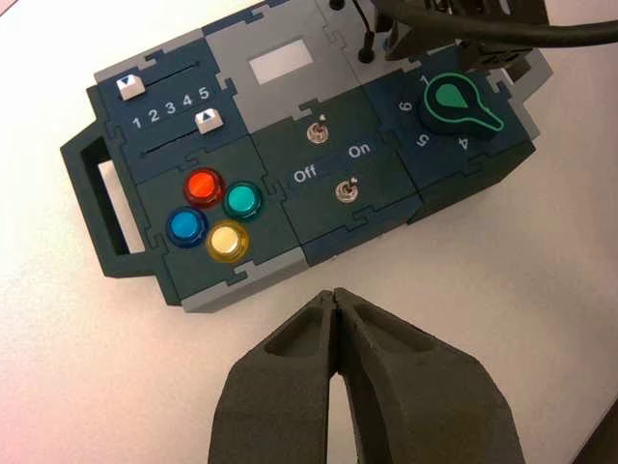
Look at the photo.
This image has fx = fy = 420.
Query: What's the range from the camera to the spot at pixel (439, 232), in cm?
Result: Approximately 40.7 cm.
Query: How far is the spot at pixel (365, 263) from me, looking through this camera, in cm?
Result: That's 40.3 cm.
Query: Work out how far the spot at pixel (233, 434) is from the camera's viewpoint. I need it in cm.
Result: It's 6.9 cm away.
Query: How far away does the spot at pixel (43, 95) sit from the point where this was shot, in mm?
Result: Close to 446 mm.
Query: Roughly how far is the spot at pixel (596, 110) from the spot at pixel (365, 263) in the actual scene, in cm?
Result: Best guess: 28.5 cm.
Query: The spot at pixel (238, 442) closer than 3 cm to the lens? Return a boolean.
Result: False
